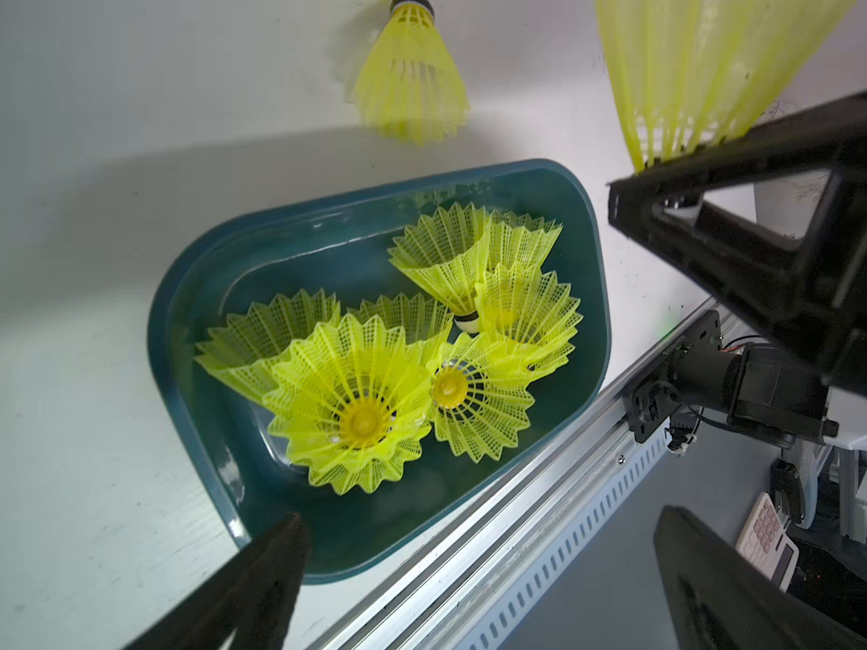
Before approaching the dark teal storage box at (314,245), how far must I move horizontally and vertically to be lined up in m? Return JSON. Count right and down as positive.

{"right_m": -0.10, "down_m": -0.03}

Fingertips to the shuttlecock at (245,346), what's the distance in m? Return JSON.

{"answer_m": 0.16}

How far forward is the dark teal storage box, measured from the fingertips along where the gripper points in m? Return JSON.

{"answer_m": 0.14}

